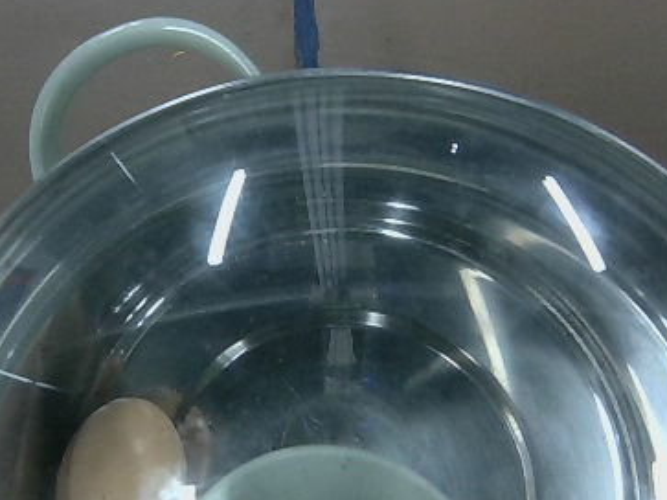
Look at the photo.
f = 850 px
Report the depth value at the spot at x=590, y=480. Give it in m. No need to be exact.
The spot at x=590, y=480 has a depth from the camera of 0.27m.
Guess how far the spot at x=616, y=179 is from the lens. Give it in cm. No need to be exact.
Along the camera's viewing axis, the spot at x=616, y=179 is 21cm out.
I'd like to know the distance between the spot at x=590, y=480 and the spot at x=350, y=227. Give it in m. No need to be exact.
The Euclidean distance from the spot at x=590, y=480 to the spot at x=350, y=227 measures 0.11m.
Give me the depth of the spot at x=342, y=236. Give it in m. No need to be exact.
The estimated depth of the spot at x=342, y=236 from the camera is 0.27m.
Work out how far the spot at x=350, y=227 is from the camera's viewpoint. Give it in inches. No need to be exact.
Looking through the camera, the spot at x=350, y=227 is about 10in away.
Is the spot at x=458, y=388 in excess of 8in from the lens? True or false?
True.
